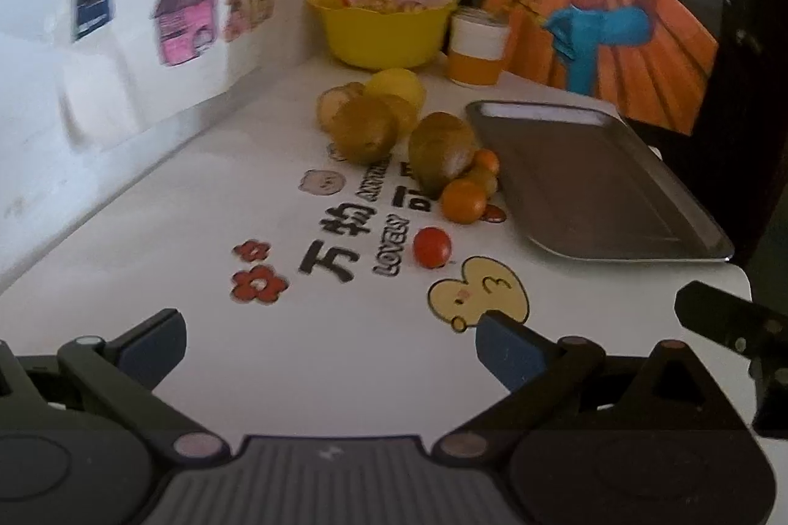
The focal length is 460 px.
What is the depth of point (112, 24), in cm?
25.8
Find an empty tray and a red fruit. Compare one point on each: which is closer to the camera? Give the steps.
Empty tray: at (597, 182), depth ≈ 37.5 cm
Red fruit: at (431, 247), depth ≈ 26.0 cm
Depths: 26.0 < 37.5
Closer to the camera: red fruit
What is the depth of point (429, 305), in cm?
23.8
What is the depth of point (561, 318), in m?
0.231
